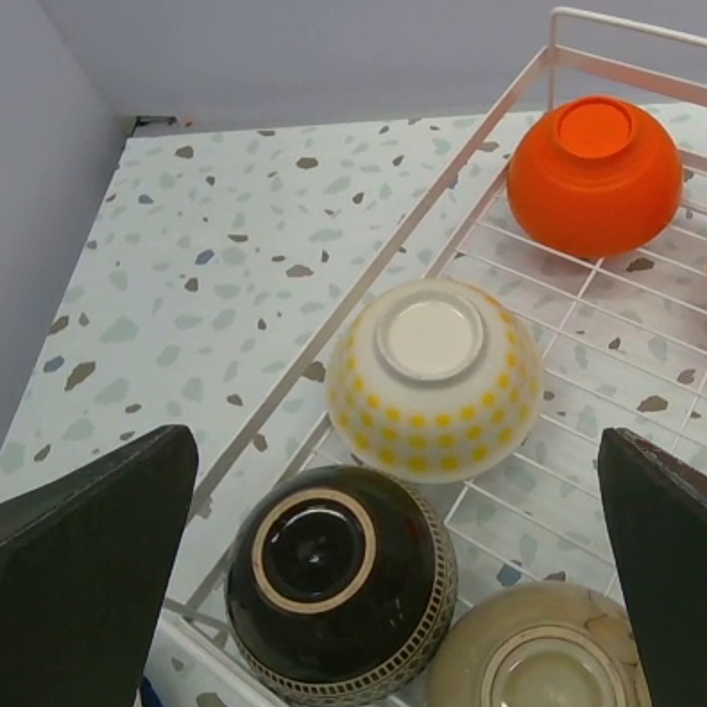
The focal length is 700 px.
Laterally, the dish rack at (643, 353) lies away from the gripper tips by 14.3cm to the right.
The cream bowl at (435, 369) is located 18.8cm from the end effector's fingertips.
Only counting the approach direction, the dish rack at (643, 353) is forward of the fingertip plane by 20.3cm.
